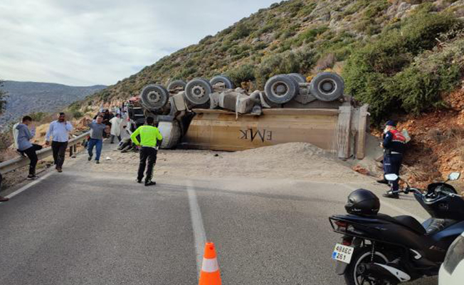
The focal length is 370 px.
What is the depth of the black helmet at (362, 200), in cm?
355.9
